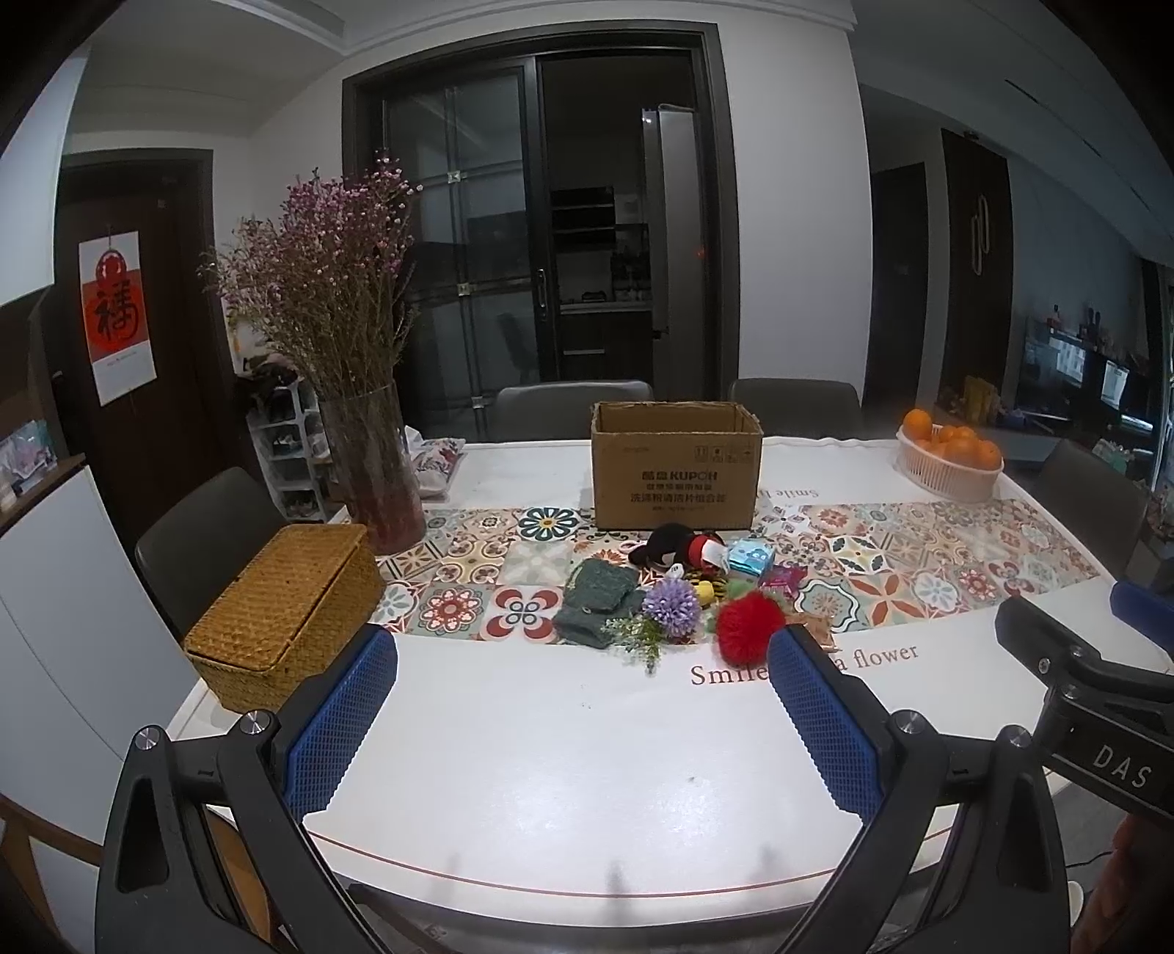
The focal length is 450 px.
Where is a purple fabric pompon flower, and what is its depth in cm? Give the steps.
Location: (670, 601)
Opposite edges: (658, 622), (693, 590)
Span in the image = √((693 - 658)² + (622 - 590)²) = 47 px
Real span ≈ 4.8 cm
Depth = focal length × real span / span in the image = 450 × 4.8 / 47 = 46.0 cm
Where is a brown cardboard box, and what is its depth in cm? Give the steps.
Location: (682, 461)
Opposite edges: (593, 465), (759, 465)
Span in the image = 759 - 593 = 166 px
Real span ≈ 22.6 cm
Depth = focal length × real span / span in the image = 450 × 22.6 / 166 = 61.3 cm
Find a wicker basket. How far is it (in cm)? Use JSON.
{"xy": [312, 588], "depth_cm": 42.1}
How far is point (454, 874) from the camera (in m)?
0.24
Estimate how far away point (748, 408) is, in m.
0.97
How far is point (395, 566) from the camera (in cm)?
60.5
